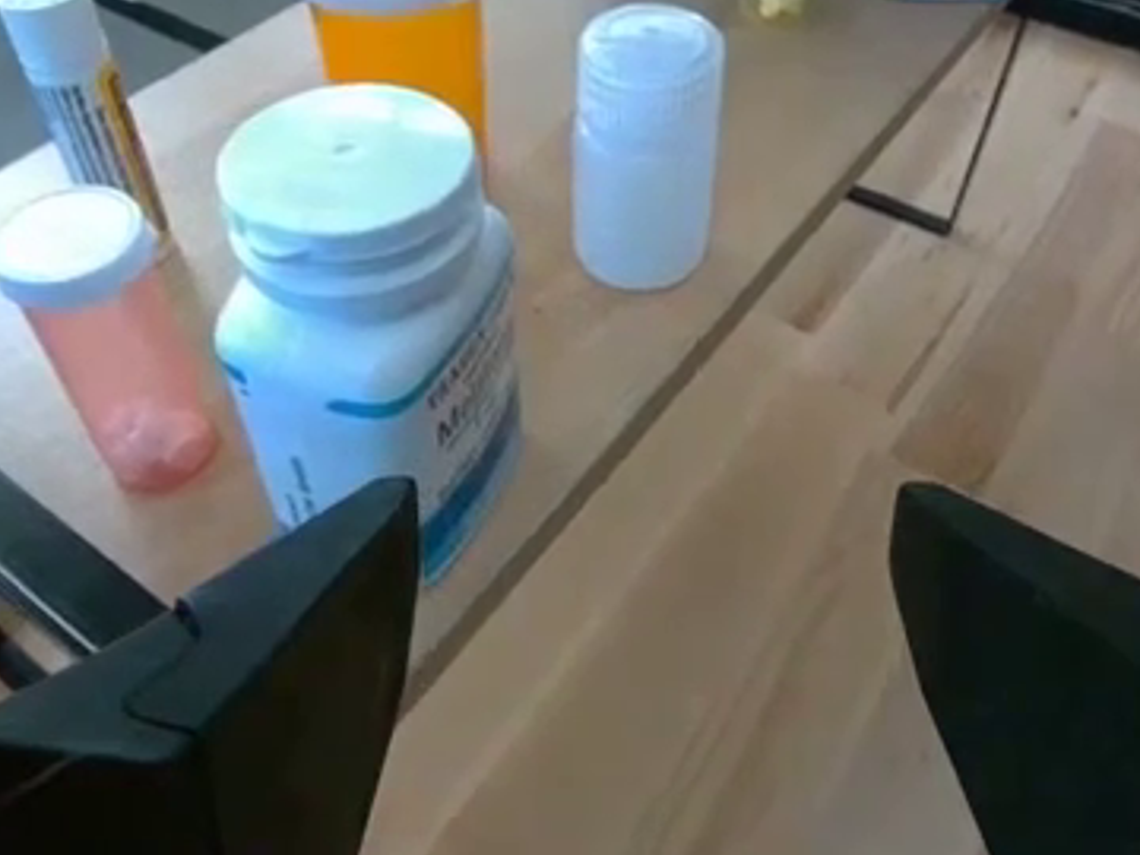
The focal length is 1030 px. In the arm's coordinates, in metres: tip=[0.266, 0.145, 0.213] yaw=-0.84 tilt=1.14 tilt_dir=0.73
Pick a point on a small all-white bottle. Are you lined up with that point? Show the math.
Small all-white bottle: at (644, 150)
Where the gripper would land if lowered straight down: below the picture
Offset right in the picture ≈ 0.003 m
Offset up in the picture ≈ 0.129 m
Picture right, in the arm's axes = (cos(yaw), sin(yaw)) = (cos(-0.84), sin(-0.84)) = (0.667, -0.745)
Picture up, in the arm's axes = (-sin(yaw), cos(yaw)) = (0.745, 0.667)
Move = offset right * picture right + offset up * picture up = 0.003 * (0.667, -0.745) + 0.129 * (0.745, 0.667) = (0.098, 0.084) m
Target = tip + move = (0.266, 0.145) + (0.098, 0.084) = (0.364, 0.229) m
Length of the move = sqrt(0.098^2 + 0.084^2) = 0.129 m
Lined up (within 0.02 m)? 0.129 >= 0.02, so no
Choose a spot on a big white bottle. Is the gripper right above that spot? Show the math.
Big white bottle: at (368, 318)
Where the gripper would land if lowered straight down: below the picture
Offset right in the picture ≈ -0.042 m
Offset up in the picture ≈ 0.049 m
Picture right, in the arm's axes = (cos(yaw), sin(yaw)) = (cos(-0.84), sin(-0.84)) = (0.667, -0.745)
Picture up, in the arm's axes = (-sin(yaw), cos(yaw)) = (0.745, 0.667)
Move = offset right * picture right + offset up * picture up = -0.042 * (0.667, -0.745) + 0.049 * (0.745, 0.667) = (0.008, 0.064) m
Target = tip + move = (0.266, 0.145) + (0.008, 0.064) = (0.274, 0.209) m
Length of the move = sqrt(0.008^2 + 0.064^2) = 0.064 m
Lined up (within 0.02 m)? 0.064 >= 0.02, so no
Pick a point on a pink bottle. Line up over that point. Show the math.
Pink bottle: at (109, 343)
Where the gripper would land if lowered straight down: below the picture
Offset right in the picture ≈ -0.096 m
Offset up in the picture ≈ 0.067 m
Picture right, in the arm's axes = (cos(yaw), sin(yaw)) = (cos(-0.84), sin(-0.84)) = (0.667, -0.745)
Picture up, in the arm's axes = (-sin(yaw), cos(yaw)) = (0.745, 0.667)
Move = offset right * picture right + offset up * picture up = -0.096 * (0.667, -0.745) + 0.067 * (0.745, 0.667) = (-0.014, 0.116) m
Target = tip + move = (0.266, 0.145) + (-0.014, 0.116) = (0.252, 0.261) m
Length of the move = sqrt((-0.014)^2 + 0.116^2) = 0.117 m
Lined up before the move (within 0.02 m)? 0.117 >= 0.02, so no
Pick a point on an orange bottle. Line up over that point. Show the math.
Orange bottle: at (394, 7)
Where the gripper would land if lowered straight down: below the picture
Offset right in the picture ≈ -0.054 m
Offset up in the picture ≈ 0.157 m
Picture right, in the arm's axes = (cos(yaw), sin(yaw)) = (cos(-0.84), sin(-0.84)) = (0.667, -0.745)
Picture up, in the arm's axes = (-sin(yaw), cos(yaw)) = (0.745, 0.667)
Move = offset right * picture right + offset up * picture up = -0.054 * (0.667, -0.745) + 0.157 * (0.745, 0.667) = (0.081, 0.145) m
Target = tip + move = (0.266, 0.145) + (0.081, 0.145) = (0.347, 0.290) m
Length of the move = sqrt(0.081^2 + 0.145^2) = 0.166 m
Lined up before the move (within 0.02 m)? 0.166 >= 0.02, so no
